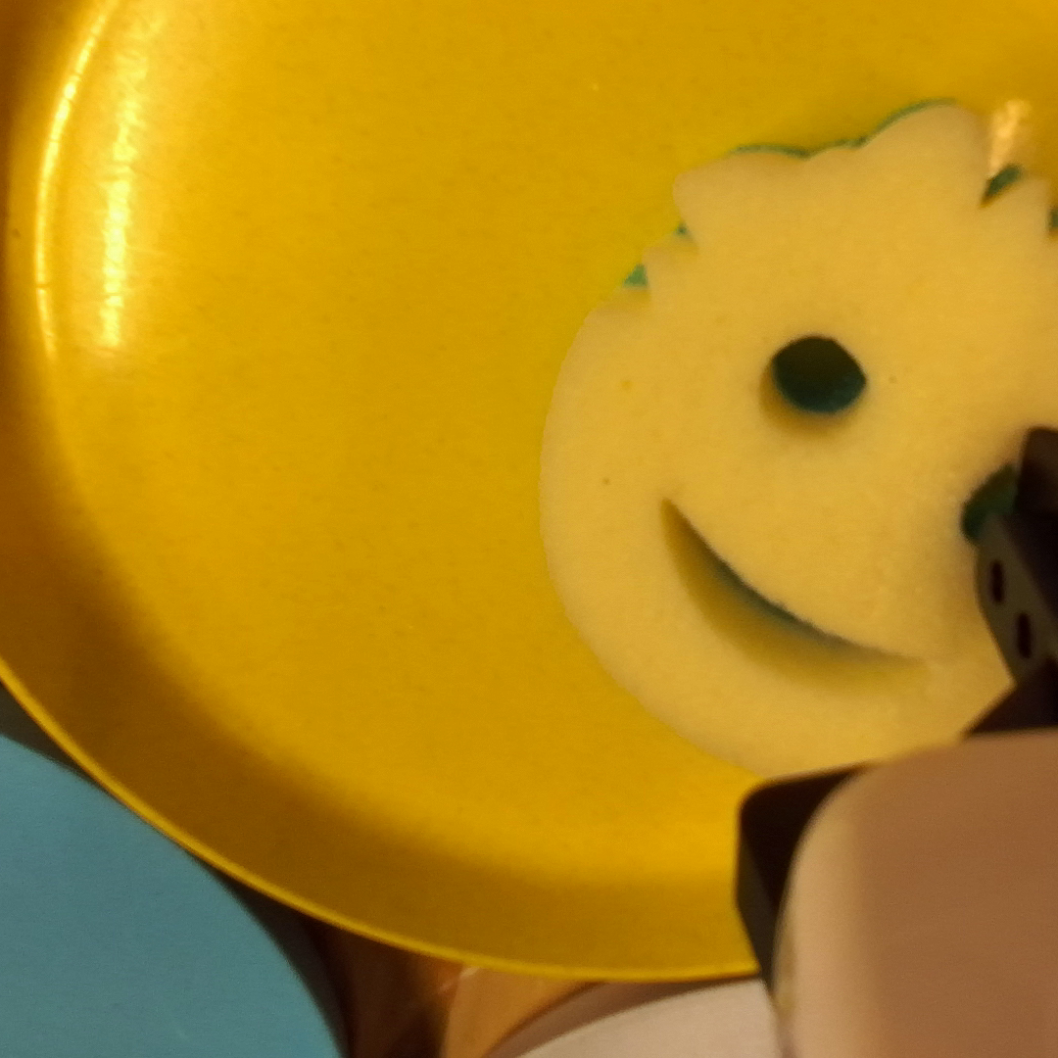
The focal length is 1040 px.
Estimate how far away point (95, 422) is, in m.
0.194
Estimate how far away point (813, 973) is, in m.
0.067
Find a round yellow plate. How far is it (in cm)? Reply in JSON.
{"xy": [244, 229], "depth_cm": 18.0}
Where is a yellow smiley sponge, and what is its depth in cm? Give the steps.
Pixel: (871, 317)
Edges: (658, 717), (1013, 168)
Size in the image = √((1013 - 658)² + (717 - 168)²) = 654 px
Physical size ≈ 10.0 cm
Distance from the camera = focal length × physical size / size in the image = 1040 × 10.0 / 654 = 15.9 cm
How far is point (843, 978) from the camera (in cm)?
6.5
